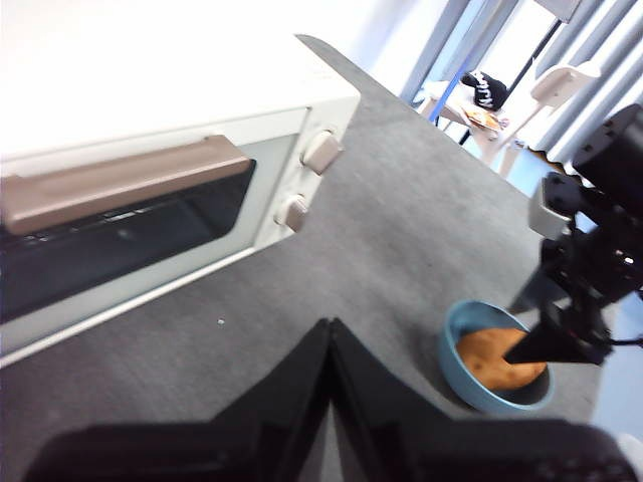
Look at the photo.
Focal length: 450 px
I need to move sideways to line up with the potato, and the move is 151 mm right.
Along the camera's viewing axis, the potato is 458 mm out.
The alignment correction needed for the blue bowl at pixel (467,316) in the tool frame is 152 mm right and 184 mm down.
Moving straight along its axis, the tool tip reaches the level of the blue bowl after 340 mm.
